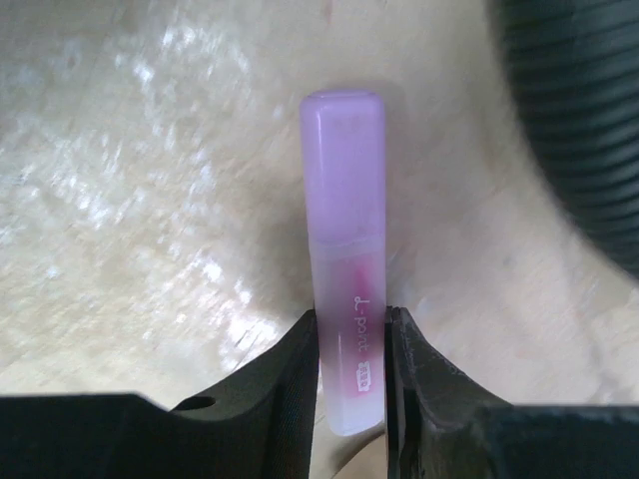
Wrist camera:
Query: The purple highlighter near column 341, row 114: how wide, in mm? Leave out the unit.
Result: 21
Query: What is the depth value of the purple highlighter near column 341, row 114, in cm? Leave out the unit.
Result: 10.8
